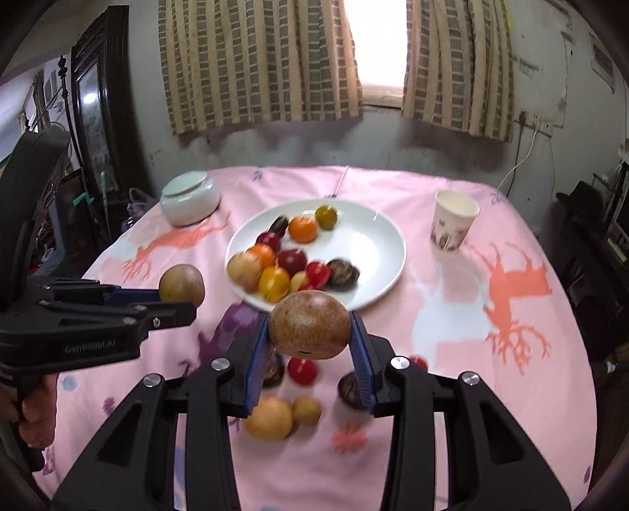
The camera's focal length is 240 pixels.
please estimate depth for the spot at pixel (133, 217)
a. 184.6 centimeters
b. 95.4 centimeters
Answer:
b.
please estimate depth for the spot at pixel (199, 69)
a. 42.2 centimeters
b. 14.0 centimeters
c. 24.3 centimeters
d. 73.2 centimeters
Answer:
d.
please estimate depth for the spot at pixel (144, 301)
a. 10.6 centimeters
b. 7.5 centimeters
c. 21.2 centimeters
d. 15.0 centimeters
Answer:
d.
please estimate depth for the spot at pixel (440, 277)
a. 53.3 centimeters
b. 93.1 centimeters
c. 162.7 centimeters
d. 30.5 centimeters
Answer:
d.
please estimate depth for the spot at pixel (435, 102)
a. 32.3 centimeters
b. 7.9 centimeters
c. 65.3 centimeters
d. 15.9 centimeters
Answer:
c.
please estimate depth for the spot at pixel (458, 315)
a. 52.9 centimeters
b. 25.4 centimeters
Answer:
b.
